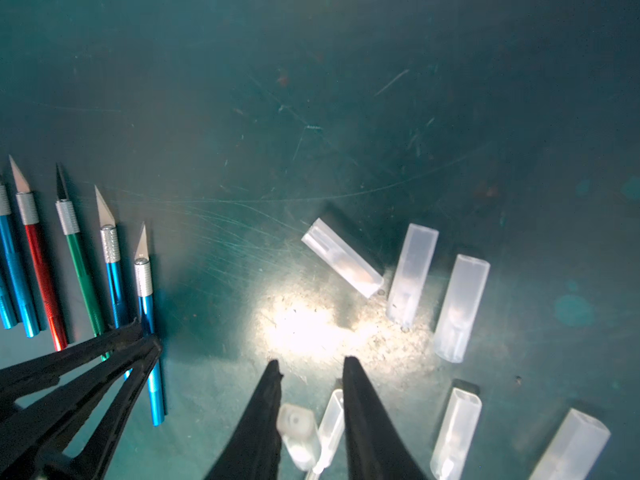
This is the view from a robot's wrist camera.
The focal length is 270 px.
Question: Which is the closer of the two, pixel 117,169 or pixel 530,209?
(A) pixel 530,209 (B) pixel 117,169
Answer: A

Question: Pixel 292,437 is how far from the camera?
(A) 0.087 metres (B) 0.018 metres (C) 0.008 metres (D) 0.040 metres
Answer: A

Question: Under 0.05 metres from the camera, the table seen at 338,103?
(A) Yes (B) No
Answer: B

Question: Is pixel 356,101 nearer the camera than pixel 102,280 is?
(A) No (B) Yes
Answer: B

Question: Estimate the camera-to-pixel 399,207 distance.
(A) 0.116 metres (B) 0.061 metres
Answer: A

